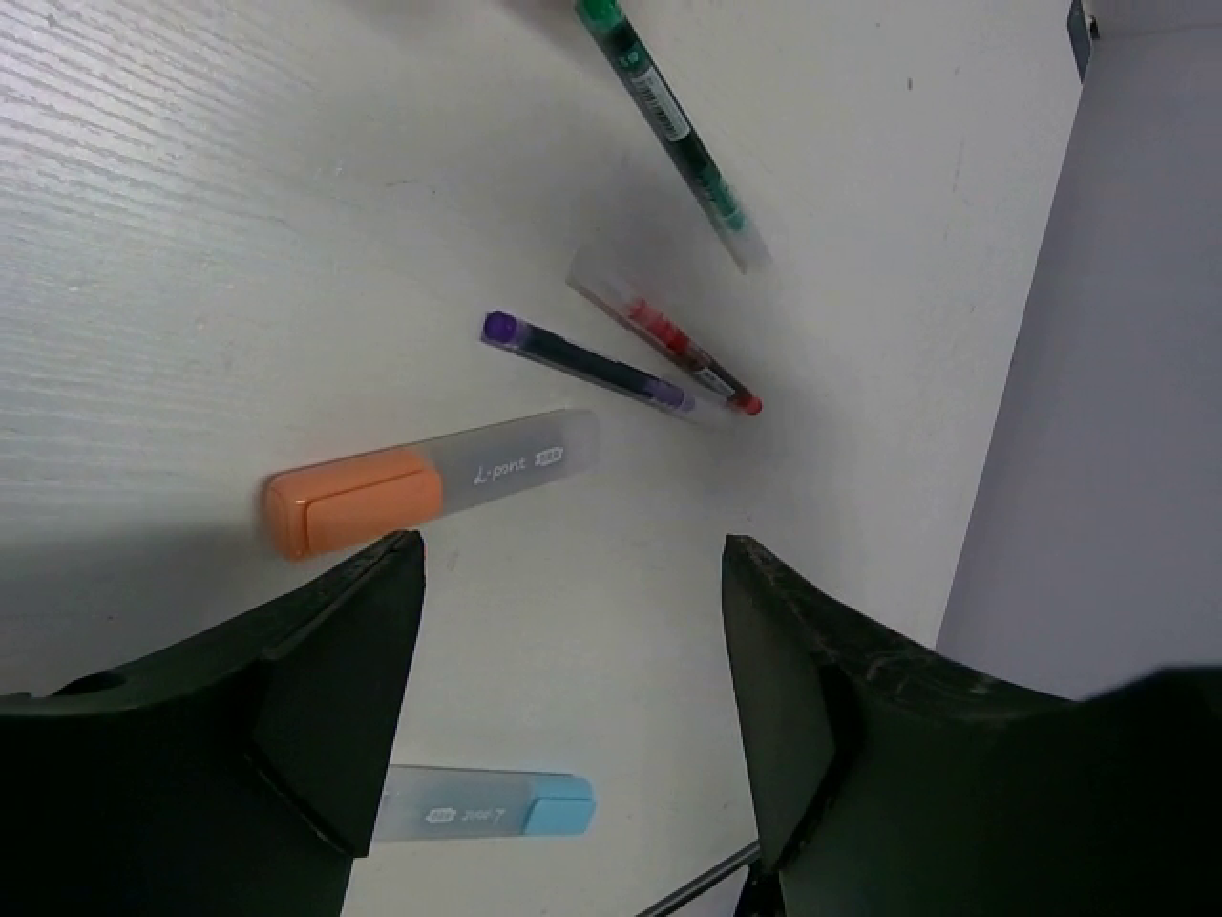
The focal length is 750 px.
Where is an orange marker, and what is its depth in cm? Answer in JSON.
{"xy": [325, 507], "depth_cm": 19.2}
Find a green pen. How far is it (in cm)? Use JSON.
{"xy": [728, 228], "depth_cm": 31.4}
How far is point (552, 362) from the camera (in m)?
0.258
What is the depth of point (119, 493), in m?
0.168
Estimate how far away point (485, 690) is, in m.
0.273
